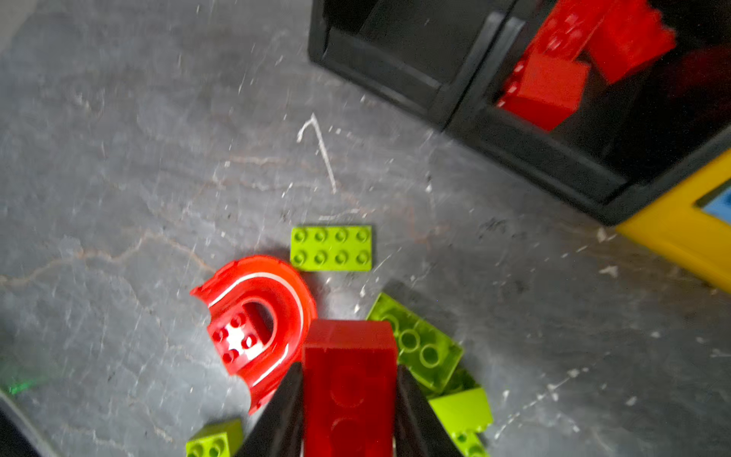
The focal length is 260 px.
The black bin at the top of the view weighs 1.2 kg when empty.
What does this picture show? A gripper holds a red block above a scuffed grey surface scattered with green and red toy bricks, with a black bin of red pieces nearby.
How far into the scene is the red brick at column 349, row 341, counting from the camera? I'd say 8.5 centimeters.
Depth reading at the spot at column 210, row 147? 23.4 centimeters or so.
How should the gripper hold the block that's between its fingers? Firmly, by its opposite sides
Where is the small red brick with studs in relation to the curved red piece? It sits inside the curve of the red piece.
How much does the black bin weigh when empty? 1.2 kg
